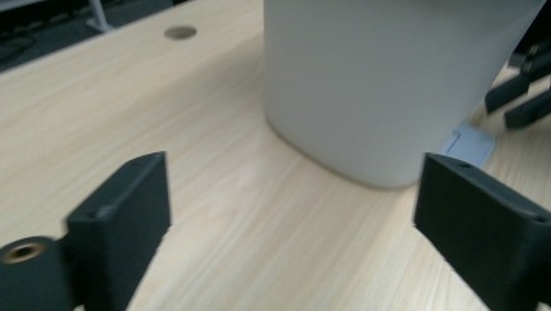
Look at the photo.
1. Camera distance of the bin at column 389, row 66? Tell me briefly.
Estimated at 21.5 cm.
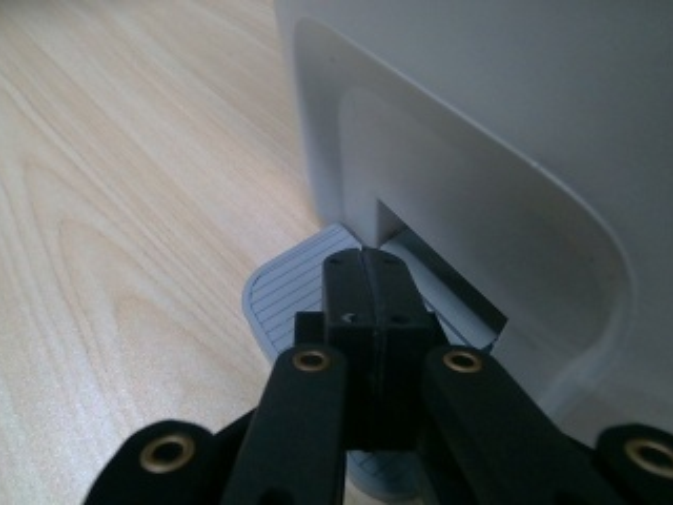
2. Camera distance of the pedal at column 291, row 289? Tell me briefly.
Estimated at 10.4 cm.
